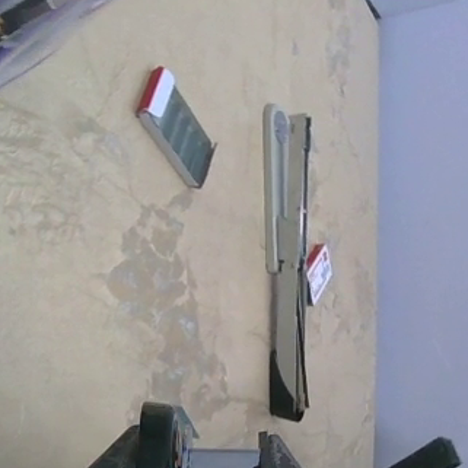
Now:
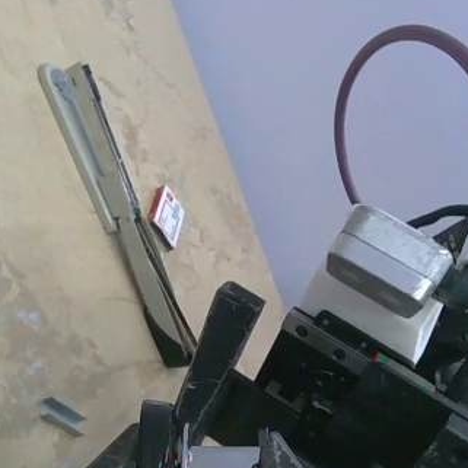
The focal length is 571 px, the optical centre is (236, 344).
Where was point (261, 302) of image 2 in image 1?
moved
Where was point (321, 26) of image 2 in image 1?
out of view
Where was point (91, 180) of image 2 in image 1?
[272, 219]
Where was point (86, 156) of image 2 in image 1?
[277, 197]
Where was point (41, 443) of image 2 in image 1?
hidden
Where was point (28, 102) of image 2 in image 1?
[249, 133]
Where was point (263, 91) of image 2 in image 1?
[432, 187]
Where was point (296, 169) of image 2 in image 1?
[436, 270]
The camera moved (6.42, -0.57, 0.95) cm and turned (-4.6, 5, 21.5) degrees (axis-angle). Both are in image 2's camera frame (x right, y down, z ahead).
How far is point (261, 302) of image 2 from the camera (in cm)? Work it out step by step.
Same point in image 1: it moved, so can't triangulate
Depth by eye: about 24.8 cm
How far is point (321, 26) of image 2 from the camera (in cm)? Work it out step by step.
Same point in image 1: out of view, so can't triangulate
Depth by eye: about 80.6 cm
